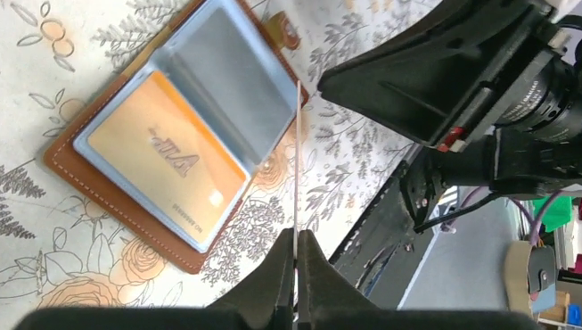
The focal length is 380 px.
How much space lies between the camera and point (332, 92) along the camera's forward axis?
0.762ft

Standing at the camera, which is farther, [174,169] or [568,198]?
[568,198]

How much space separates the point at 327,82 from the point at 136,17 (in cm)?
11.0

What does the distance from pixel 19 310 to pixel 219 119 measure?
0.443 feet

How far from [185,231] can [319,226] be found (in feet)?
0.435

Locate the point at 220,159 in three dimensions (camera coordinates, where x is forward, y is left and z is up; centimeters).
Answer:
(23.3, 4.2, 0.3)

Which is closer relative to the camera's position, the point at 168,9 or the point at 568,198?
the point at 168,9

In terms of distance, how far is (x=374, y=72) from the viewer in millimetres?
224

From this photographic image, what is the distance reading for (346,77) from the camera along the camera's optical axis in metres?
0.228

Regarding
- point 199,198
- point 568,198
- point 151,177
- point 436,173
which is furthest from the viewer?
point 568,198

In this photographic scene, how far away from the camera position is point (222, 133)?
0.233m

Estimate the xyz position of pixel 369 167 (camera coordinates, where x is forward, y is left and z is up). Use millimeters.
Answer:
(376, -78, -3)

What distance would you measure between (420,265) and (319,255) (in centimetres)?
38.0

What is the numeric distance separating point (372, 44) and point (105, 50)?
26.2cm

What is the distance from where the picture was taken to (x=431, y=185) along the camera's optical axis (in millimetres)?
443

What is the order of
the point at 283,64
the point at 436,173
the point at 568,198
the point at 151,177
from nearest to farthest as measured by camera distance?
1. the point at 151,177
2. the point at 283,64
3. the point at 436,173
4. the point at 568,198

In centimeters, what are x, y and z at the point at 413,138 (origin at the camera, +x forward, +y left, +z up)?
(24.5, -7.9, 1.7)

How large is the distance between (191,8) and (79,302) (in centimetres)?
17.0

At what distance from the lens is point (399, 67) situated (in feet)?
0.725

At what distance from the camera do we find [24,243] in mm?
168

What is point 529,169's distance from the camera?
371 millimetres

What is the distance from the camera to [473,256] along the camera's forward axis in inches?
23.20

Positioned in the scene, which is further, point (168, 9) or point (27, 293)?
point (168, 9)
